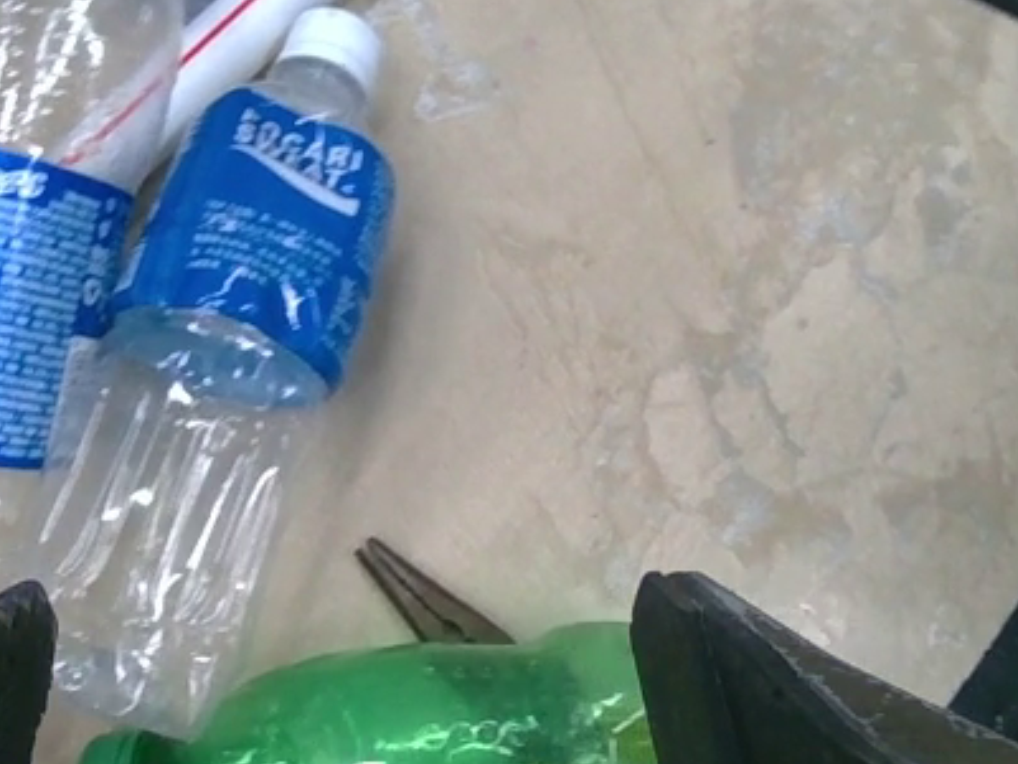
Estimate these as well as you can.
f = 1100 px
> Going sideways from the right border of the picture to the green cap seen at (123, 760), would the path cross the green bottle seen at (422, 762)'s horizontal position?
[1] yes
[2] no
[1] yes
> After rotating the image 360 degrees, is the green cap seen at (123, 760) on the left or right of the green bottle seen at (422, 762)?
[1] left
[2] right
[1] left
